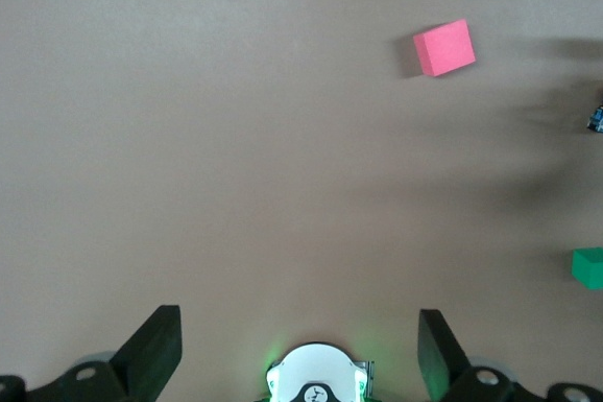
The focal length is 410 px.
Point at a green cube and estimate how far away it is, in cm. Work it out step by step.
Position in the image: (597, 267)
Edges: (596, 247), (596, 288)
Size in the image = 288 − 247 = 41 px
Actual size ≈ 7.0 cm
Distance from the camera = focal length × actual size ÷ size in the image = 410 × 7.0 ÷ 41 = 70.0 cm
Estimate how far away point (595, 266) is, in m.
0.652
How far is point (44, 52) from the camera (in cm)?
59.7
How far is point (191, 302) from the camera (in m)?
0.720
